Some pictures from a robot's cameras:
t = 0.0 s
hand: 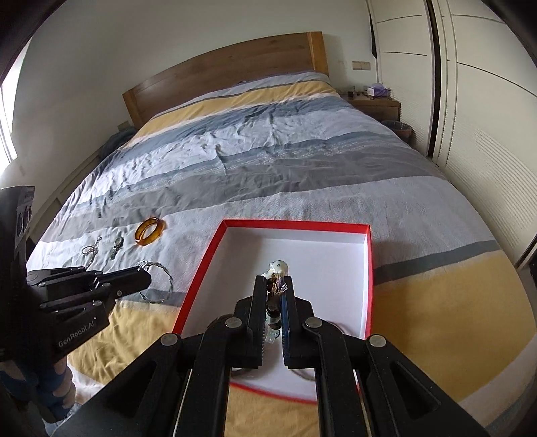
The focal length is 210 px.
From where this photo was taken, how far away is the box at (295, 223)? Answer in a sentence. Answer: That's 10.7 inches.
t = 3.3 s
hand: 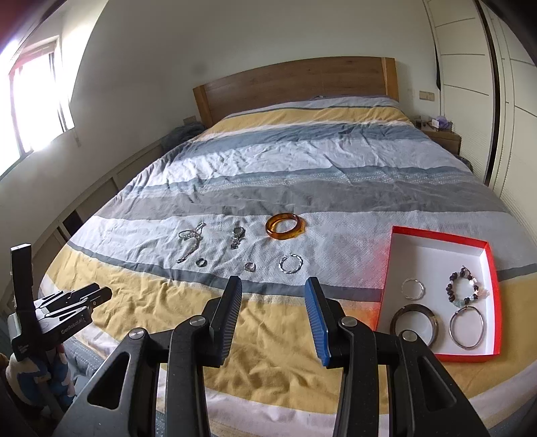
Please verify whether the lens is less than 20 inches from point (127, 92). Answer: No.
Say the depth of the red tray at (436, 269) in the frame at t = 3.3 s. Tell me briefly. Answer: Around 10.3 inches.
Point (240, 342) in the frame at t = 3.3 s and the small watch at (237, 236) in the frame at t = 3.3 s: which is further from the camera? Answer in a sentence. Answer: The small watch at (237, 236) in the frame at t = 3.3 s lies farther out.
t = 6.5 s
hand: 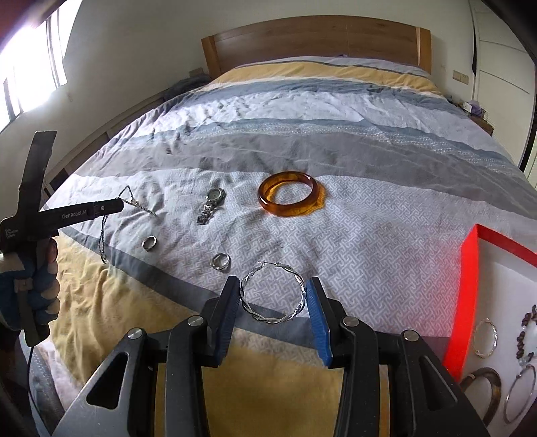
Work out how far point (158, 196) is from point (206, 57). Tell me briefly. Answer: Roughly 71.9 inches.
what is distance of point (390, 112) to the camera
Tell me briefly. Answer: About 17.4 inches from the camera.
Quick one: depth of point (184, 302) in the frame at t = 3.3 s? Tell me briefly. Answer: Approximately 12.6 inches.
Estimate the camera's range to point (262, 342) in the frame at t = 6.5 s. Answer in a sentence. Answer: Point (262, 342) in the frame at t = 6.5 s sits about 5.6 inches away.
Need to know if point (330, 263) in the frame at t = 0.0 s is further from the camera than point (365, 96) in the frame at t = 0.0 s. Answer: No.
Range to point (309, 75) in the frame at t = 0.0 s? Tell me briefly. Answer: Around 45.3 inches.
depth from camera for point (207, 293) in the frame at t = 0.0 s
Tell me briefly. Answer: Roughly 10.2 inches from the viewpoint.
